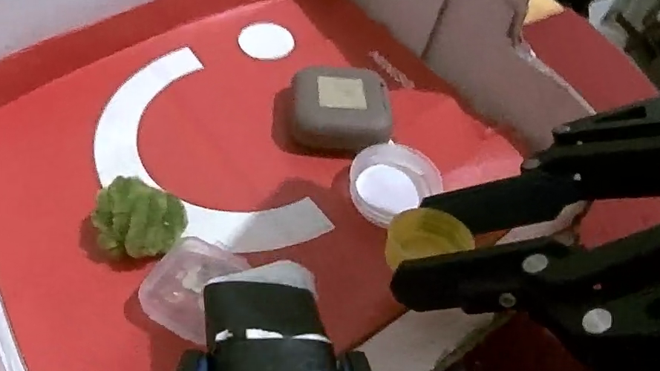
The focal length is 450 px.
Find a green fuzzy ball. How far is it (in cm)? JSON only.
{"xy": [139, 221], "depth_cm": 15.5}
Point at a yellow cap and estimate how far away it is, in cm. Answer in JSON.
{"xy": [419, 231], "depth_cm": 14.9}
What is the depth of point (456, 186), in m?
0.20
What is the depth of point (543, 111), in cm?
19.8
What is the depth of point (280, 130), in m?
0.21
